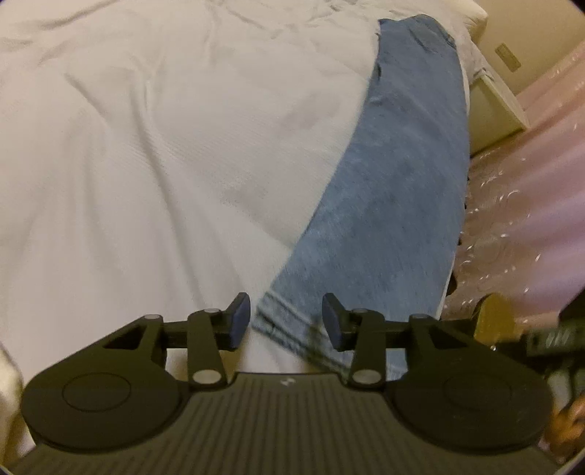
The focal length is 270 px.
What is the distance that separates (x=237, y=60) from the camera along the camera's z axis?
0.967 feet

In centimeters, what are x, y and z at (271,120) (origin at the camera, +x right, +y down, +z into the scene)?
(-2.1, -11.8, 26.4)

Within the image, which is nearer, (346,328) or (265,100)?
(346,328)

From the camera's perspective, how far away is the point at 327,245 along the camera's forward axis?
8.57 inches

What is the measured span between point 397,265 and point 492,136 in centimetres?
129.6

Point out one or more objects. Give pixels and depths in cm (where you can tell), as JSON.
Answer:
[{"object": "pink patterned curtain", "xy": [529, 190]}, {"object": "white bed", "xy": [146, 164], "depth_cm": 20.5}]

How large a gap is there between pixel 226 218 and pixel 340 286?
105 mm

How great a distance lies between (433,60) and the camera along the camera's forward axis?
0.476 m

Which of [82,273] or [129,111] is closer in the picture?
[82,273]

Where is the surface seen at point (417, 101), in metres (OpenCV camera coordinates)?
(0.198, -0.208, 0.355)

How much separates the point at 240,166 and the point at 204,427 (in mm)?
215

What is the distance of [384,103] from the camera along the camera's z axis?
318mm

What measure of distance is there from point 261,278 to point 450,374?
0.160 meters

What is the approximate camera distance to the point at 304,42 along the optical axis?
0.364 m

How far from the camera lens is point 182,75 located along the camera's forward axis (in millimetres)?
257

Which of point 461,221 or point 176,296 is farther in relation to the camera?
point 461,221

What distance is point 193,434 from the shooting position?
41mm

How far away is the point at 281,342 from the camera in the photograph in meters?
0.183
